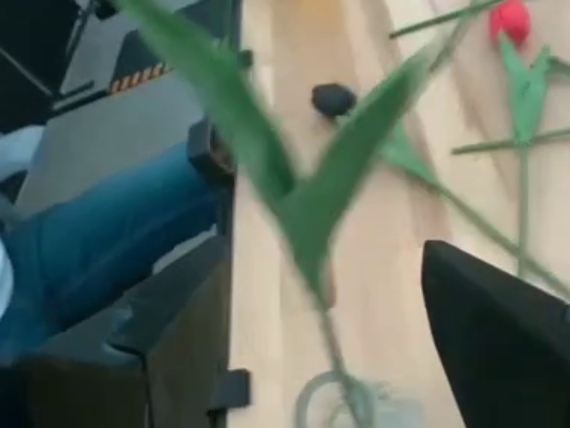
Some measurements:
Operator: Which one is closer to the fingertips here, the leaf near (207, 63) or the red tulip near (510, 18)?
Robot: I'd say the leaf.
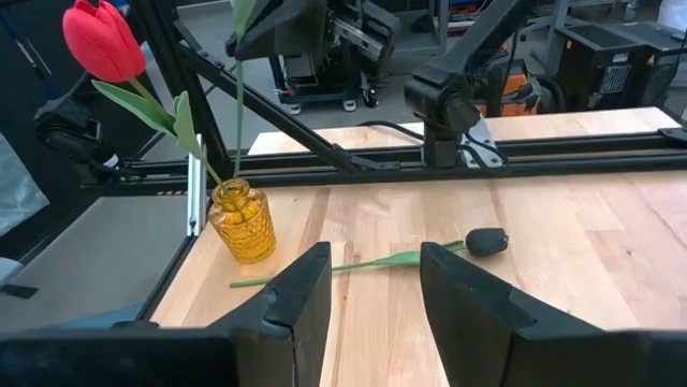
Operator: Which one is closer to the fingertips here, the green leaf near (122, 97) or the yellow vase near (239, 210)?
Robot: I'd say the green leaf.
